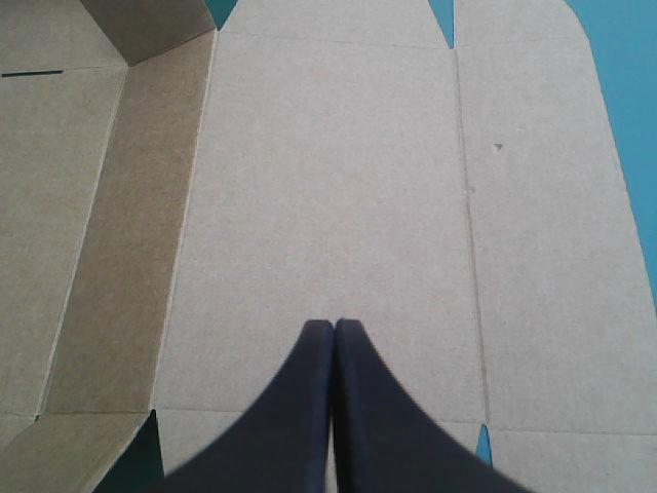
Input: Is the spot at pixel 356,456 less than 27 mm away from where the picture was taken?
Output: No.
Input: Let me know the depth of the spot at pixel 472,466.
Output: 65 mm.
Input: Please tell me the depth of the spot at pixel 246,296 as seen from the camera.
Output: 298 mm.
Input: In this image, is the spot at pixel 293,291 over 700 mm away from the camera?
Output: No.
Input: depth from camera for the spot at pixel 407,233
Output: 327 mm.
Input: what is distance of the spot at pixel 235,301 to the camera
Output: 297 mm.
